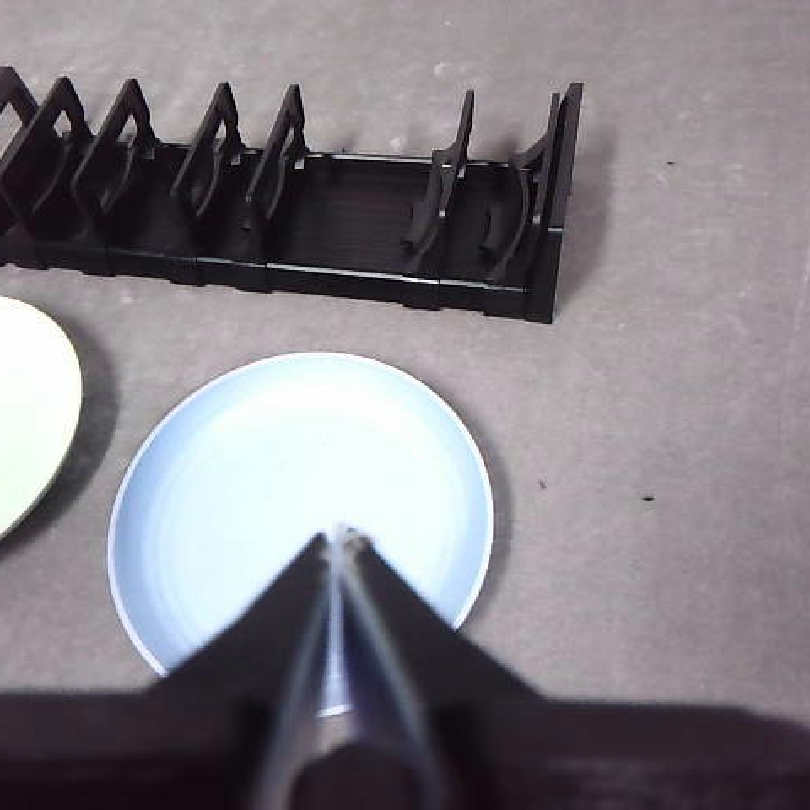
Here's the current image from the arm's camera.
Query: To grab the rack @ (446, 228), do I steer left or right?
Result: right
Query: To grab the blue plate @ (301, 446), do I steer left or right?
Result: left
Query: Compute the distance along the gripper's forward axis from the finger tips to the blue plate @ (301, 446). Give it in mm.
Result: 284
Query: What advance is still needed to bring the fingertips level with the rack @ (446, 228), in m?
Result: 0.340
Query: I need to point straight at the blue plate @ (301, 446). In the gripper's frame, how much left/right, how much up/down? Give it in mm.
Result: left by 25, down by 110
